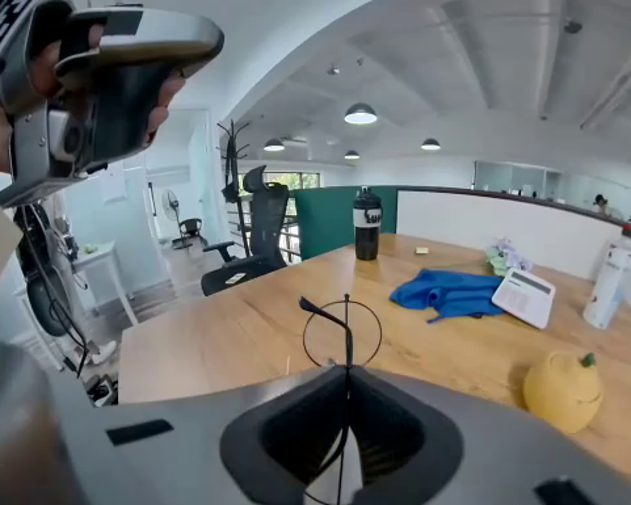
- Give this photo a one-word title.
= Workspace
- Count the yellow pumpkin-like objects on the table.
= There is one yellow pumpkin-like object on the table.
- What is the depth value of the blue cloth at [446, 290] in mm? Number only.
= 343
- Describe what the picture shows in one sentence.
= A gripper's wide-angle camera looks over a wooden table holding a dark bottle, a blue cloth, a white calculator-like device and a yellow pumpkin-like object, with an office chair and a bright room behind.
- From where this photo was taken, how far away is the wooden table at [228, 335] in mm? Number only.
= 317
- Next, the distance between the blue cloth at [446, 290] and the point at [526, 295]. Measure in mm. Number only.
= 185
